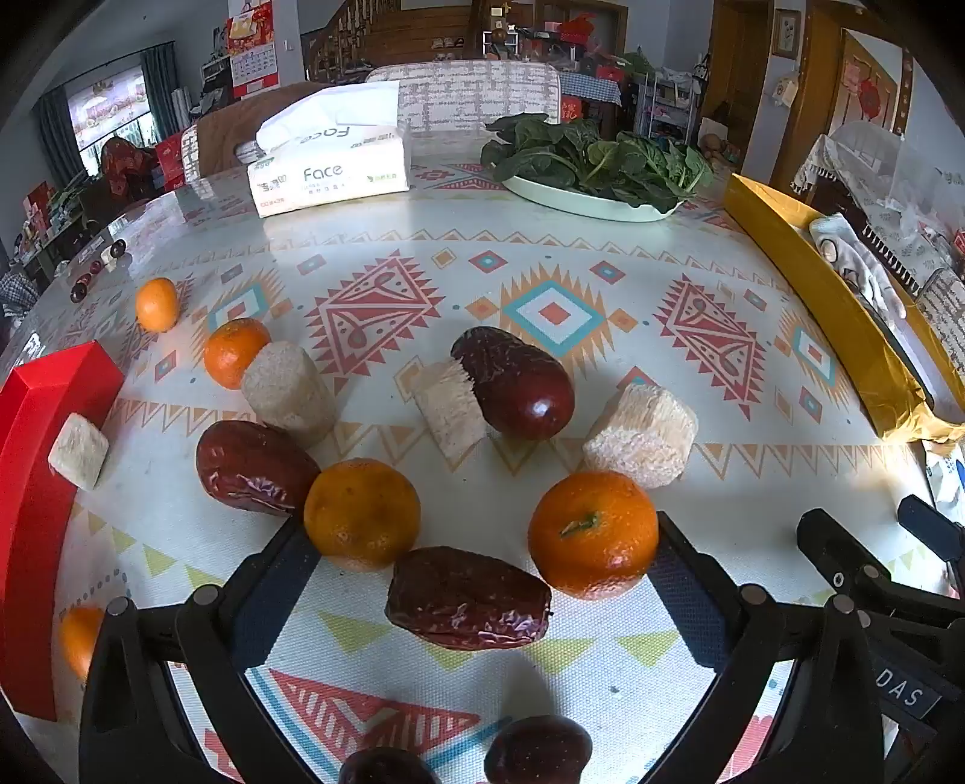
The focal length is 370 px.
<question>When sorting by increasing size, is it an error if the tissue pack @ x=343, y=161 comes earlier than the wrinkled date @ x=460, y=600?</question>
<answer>yes</answer>
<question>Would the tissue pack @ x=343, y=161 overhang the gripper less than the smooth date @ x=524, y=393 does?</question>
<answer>no</answer>
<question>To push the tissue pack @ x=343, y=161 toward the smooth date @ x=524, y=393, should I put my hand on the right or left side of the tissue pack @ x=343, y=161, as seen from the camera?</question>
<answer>left</answer>
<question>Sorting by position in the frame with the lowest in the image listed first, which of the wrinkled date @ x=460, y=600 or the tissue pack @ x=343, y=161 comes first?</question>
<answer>the wrinkled date</answer>
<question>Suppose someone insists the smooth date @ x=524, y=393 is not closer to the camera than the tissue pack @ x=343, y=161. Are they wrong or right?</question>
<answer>wrong</answer>
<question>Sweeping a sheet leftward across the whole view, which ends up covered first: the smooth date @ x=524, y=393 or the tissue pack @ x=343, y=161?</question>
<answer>the smooth date</answer>
